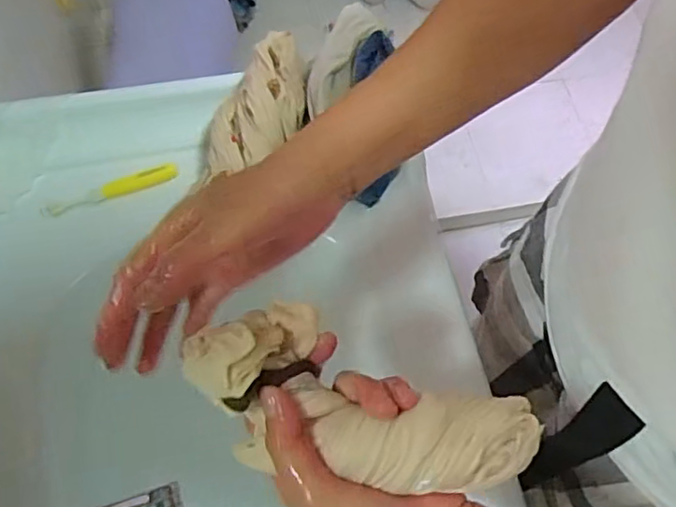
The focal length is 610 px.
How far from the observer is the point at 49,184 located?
22.42 inches

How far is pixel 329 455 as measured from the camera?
0.311 metres

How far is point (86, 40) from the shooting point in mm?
1623

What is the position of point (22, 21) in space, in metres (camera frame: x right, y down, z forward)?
(-0.774, -0.569, 1.497)

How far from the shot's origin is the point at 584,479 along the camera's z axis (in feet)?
1.570

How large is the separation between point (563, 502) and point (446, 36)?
0.416m

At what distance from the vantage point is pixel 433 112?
1.187ft

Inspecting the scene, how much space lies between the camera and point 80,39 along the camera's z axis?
5.284 feet

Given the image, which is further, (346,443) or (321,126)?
(321,126)

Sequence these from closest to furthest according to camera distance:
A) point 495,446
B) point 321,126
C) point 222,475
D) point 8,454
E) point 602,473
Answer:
point 495,446, point 321,126, point 602,473, point 8,454, point 222,475

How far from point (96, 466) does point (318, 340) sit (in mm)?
330

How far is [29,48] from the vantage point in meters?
1.549

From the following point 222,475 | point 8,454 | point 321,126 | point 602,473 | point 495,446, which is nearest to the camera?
point 495,446

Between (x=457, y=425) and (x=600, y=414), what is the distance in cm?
12.9

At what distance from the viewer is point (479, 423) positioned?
0.997 feet

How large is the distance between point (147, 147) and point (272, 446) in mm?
374

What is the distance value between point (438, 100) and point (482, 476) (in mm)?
209

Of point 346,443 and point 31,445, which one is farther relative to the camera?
point 31,445

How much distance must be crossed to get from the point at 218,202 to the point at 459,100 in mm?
155

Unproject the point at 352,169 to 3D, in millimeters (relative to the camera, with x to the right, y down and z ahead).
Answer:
(9, -49, 358)

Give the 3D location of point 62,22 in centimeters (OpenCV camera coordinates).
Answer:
(-70.5, -59.0, 155.7)

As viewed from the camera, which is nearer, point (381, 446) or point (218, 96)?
point (381, 446)

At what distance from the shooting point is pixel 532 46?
0.368m
